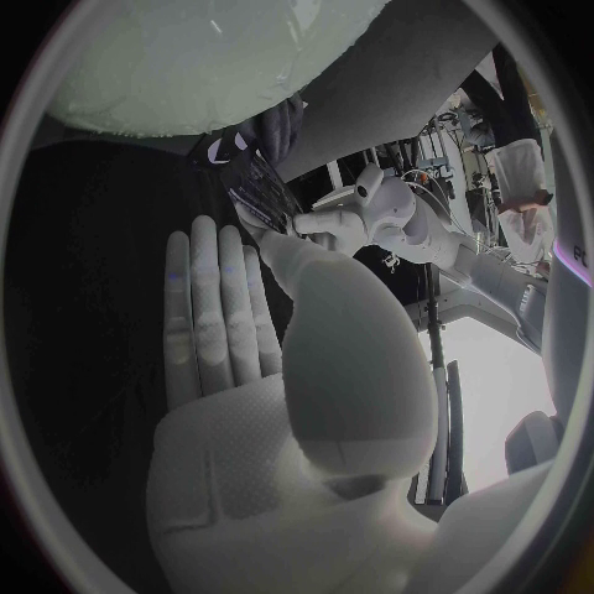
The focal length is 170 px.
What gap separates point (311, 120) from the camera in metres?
0.301

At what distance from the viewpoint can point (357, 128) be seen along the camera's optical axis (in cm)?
34.5

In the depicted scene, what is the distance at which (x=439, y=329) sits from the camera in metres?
0.488

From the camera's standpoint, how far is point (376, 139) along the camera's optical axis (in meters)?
0.401

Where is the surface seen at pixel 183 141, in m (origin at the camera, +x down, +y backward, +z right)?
(-0.208, -0.198, -0.182)

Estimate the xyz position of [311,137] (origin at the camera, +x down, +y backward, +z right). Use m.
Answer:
(-0.335, -0.365, 0.050)

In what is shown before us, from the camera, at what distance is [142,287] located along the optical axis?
0.379 meters

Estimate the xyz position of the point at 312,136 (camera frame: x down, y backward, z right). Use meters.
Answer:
(-0.335, -0.360, 0.053)

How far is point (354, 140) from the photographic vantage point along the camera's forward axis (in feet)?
1.313

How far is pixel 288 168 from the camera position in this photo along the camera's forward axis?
1.622 ft

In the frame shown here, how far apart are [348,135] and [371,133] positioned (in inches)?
3.07

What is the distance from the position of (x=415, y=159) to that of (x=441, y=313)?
2.278 m

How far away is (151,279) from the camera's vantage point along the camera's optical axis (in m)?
0.410

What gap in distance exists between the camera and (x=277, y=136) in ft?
0.628
